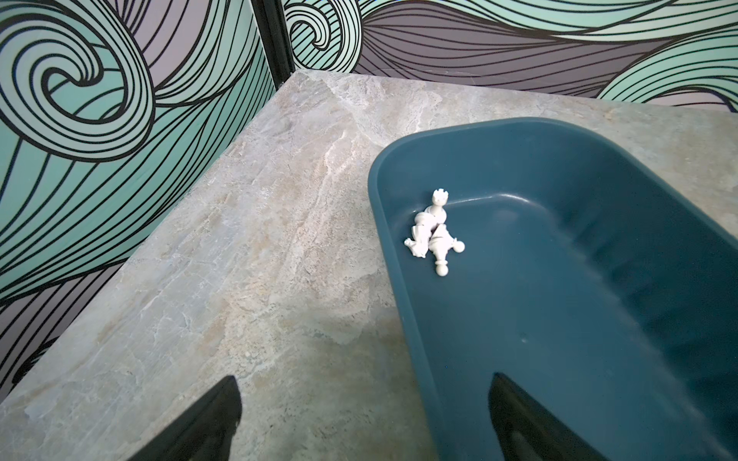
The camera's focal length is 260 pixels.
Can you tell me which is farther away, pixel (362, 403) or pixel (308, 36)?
pixel (308, 36)
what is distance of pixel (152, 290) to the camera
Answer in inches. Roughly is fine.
8
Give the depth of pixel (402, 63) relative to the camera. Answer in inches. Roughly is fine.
15
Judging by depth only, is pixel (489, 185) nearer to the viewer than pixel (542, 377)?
nope
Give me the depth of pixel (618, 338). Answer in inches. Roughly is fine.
6
